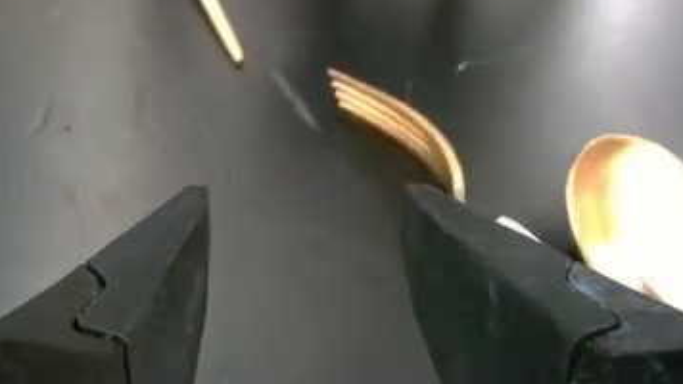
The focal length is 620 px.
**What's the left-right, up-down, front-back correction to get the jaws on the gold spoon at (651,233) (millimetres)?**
right: 90, down: 27, forward: 37

